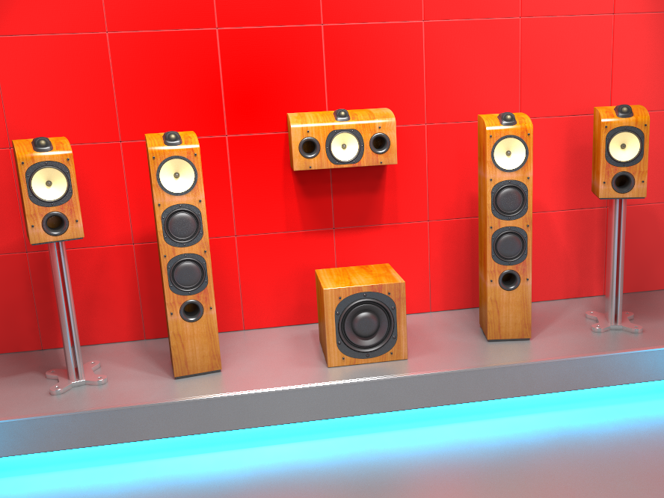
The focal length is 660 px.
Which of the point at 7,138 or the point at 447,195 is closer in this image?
the point at 7,138

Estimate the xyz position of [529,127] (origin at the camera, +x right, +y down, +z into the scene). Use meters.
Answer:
(0.86, -0.53, 2.87)

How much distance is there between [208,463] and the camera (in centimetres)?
266

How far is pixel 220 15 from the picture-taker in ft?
10.3

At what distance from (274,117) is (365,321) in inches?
43.8

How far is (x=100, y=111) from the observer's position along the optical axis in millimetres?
3150

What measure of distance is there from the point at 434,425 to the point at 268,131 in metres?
1.59

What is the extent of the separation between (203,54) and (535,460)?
2.31 m

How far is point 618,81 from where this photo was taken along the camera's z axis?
3.43 metres

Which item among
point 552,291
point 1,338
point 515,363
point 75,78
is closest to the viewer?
point 515,363

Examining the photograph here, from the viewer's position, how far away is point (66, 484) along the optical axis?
258cm

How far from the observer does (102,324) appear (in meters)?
3.36

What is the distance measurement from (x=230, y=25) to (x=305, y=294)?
1.37m

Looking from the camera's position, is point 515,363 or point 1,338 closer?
point 515,363

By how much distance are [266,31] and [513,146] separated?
1.28 metres

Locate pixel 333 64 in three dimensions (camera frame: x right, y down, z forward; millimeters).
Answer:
(6, -899, 3234)

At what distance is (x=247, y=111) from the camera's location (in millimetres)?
3233

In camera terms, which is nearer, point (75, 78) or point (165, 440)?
point (165, 440)

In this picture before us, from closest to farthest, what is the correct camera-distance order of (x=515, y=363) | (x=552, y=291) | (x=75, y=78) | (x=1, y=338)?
(x=515, y=363) < (x=75, y=78) < (x=1, y=338) < (x=552, y=291)

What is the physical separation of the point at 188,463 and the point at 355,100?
1844 mm

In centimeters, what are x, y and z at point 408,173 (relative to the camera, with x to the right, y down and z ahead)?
(39, -39, 339)

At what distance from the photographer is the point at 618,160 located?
116 inches

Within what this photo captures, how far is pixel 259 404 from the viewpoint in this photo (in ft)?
8.90
